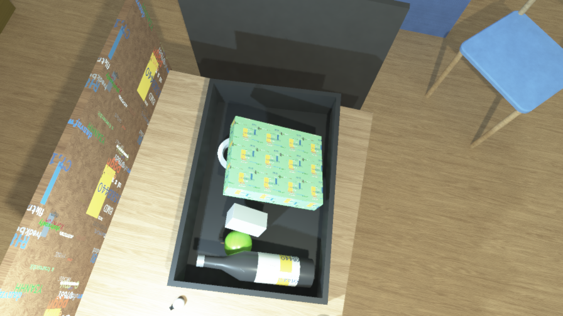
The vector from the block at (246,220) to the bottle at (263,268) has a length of 0.130 m.
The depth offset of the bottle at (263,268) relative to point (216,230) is -0.145 m.
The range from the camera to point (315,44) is 1.332 m.
